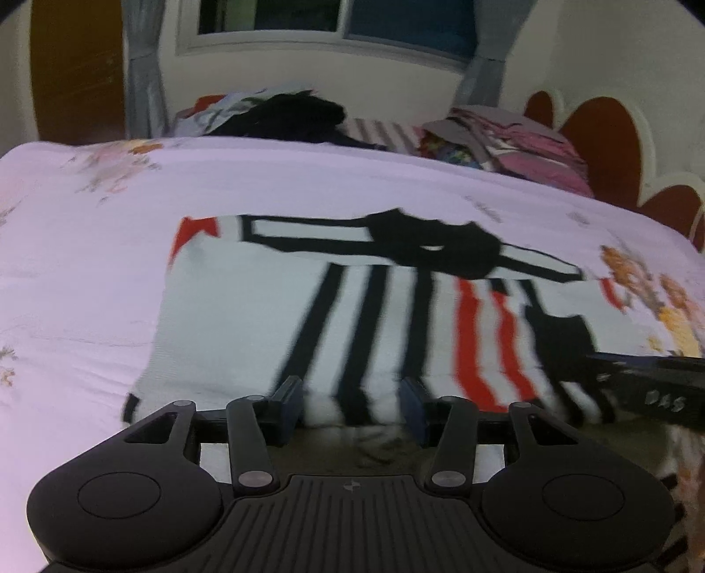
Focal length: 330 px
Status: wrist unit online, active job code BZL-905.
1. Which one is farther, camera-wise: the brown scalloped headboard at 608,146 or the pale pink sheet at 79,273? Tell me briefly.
The brown scalloped headboard is further.
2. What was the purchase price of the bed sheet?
The photo cannot show that.
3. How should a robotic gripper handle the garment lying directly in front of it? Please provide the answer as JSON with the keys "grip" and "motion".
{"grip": "Pinch the fabric gently at an edge or a fold, without pulling on single threads.", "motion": "Lift slowly and keep the fabric clear of the gripper's joints."}
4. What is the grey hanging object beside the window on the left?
It is a curtain.
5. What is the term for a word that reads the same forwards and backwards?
A palindrome.
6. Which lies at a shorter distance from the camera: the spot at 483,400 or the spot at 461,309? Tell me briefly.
The spot at 483,400, I think.
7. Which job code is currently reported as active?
BZL-905.
